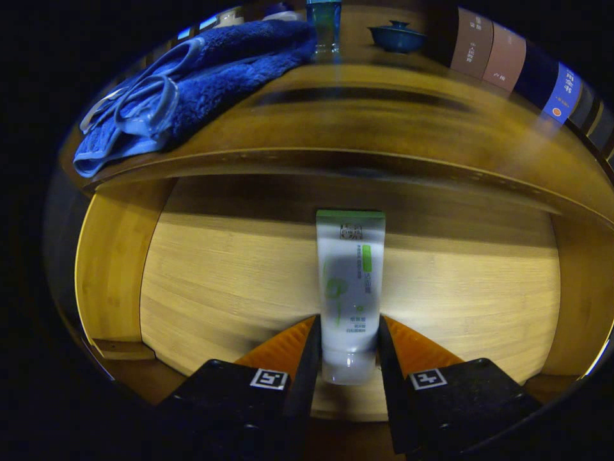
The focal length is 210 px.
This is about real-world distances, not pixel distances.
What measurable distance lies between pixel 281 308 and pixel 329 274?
0.213 feet

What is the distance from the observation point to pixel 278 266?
17.5cm

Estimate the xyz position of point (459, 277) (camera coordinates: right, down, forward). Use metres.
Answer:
(0.128, 0.046, 0.139)

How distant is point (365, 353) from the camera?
11.1 cm

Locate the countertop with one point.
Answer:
(384, 127)

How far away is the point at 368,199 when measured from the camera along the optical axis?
182 mm

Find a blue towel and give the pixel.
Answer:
(219, 77)

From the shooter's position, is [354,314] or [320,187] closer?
[354,314]

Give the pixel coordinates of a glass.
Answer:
[324, 26]

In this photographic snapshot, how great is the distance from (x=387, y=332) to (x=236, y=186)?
20.7 cm

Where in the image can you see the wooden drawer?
(122, 256)

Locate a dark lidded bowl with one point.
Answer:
[397, 37]

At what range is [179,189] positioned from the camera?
0.24 metres

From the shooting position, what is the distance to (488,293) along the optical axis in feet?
0.41

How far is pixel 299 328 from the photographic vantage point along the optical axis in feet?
0.39

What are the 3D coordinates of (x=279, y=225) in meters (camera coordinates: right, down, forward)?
(-0.025, -0.005, 0.189)

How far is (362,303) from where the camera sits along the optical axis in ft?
0.39

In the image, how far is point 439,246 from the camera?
0.15m

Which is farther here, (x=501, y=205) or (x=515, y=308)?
(x=501, y=205)

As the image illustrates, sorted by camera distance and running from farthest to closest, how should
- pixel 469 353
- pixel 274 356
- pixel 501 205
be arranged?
pixel 501 205 > pixel 469 353 > pixel 274 356

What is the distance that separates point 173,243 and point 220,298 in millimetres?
99

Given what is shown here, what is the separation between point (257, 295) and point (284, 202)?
0.10m
